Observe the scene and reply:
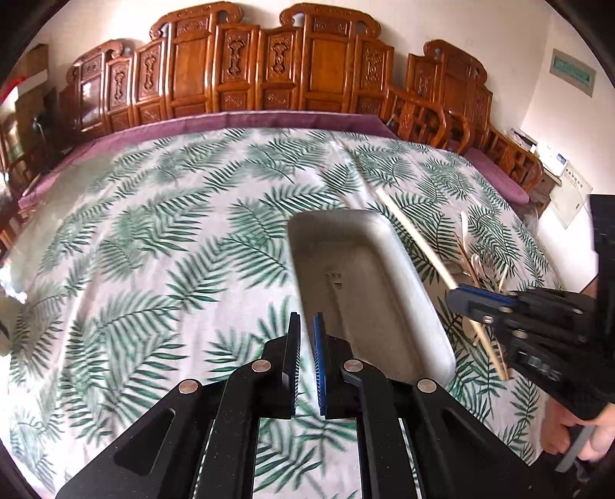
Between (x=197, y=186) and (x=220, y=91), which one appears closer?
(x=197, y=186)

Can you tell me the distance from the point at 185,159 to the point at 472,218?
61.0cm

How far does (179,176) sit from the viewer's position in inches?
14.82

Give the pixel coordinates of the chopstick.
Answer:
(415, 234)

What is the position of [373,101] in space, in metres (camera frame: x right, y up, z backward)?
(0.357, 0.857, -1.019)

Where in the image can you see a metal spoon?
(476, 264)

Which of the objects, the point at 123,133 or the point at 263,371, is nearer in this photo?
the point at 263,371

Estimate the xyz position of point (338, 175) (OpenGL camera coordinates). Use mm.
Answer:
(58, 158, -414)

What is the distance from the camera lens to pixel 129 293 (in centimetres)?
22.4

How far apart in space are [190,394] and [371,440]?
57 mm

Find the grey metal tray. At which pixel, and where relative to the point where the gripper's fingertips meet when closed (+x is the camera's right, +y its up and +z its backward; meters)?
[423, 291], offset (0.111, 0.006, -0.075)

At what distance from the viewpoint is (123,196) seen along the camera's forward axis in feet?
1.089

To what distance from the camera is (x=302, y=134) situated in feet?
1.727

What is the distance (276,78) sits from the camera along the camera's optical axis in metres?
0.904

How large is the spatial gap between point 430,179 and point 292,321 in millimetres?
506

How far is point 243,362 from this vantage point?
20.0 centimetres

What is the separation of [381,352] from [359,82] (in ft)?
4.160

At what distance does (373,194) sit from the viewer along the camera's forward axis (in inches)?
15.19

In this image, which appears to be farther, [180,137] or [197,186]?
[180,137]

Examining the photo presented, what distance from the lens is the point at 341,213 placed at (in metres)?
0.266
